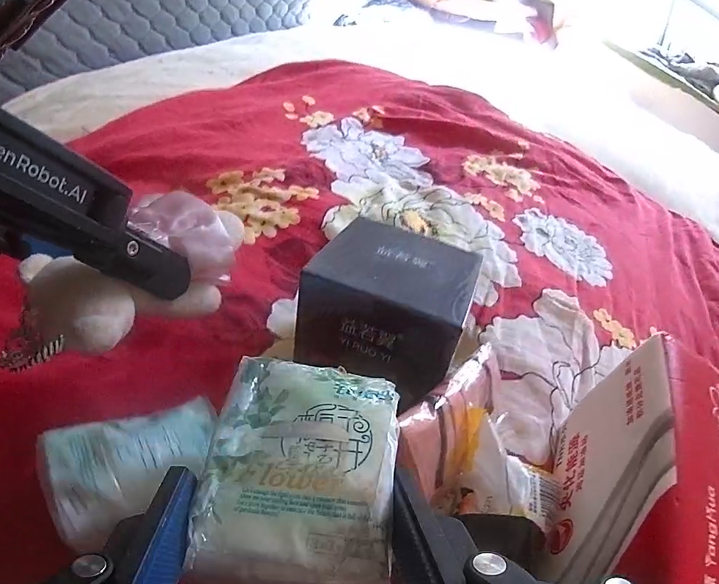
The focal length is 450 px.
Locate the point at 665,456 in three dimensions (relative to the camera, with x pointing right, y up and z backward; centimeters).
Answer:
(11.3, -5.2, -12.8)

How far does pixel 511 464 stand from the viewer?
0.532 feet

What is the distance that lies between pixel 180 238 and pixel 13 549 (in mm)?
156

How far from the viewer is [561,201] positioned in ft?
1.553

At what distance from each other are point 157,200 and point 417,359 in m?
0.134

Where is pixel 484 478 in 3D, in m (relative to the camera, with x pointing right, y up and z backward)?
(0.051, -0.071, -0.164)

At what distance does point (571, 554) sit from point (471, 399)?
7.9cm

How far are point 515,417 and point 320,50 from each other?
31.57 inches

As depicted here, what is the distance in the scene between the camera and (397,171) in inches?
17.29

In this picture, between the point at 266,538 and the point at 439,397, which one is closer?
the point at 266,538

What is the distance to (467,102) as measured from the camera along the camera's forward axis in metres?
0.590

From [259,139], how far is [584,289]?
1.070 feet

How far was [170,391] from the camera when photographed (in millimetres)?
205

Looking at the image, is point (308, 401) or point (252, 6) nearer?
point (308, 401)

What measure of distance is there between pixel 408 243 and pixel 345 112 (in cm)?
35.2

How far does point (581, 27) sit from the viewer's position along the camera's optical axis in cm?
197.2

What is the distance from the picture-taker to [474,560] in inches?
2.81

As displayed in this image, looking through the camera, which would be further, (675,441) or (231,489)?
(675,441)

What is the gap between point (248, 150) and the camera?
40.0 centimetres

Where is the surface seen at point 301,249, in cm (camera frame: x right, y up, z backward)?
(-3.9, 2.9, -30.5)

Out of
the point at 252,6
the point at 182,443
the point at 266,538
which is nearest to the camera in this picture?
the point at 266,538

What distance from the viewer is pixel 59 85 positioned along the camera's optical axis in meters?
0.498

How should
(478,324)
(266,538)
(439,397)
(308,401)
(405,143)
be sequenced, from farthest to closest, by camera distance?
1. (405,143)
2. (478,324)
3. (439,397)
4. (308,401)
5. (266,538)
